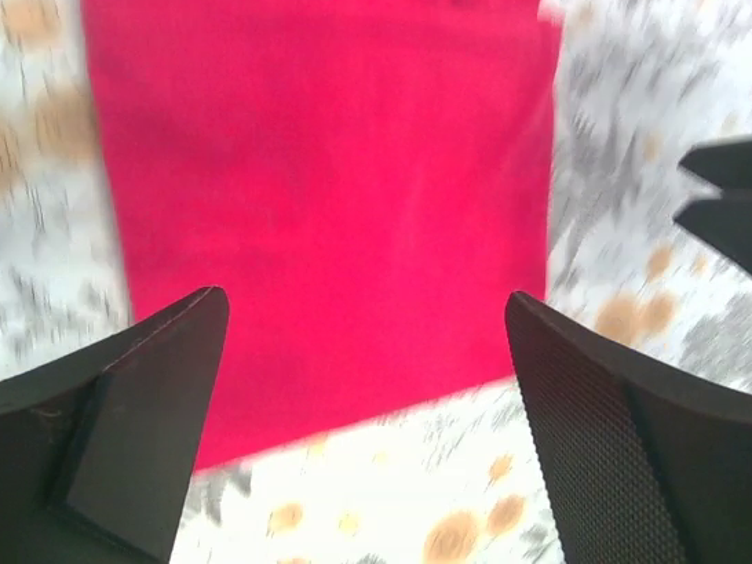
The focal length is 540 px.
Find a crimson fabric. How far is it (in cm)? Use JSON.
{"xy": [327, 109], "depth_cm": 23.3}
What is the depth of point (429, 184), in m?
0.262
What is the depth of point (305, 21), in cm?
22.2
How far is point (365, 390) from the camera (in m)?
0.272
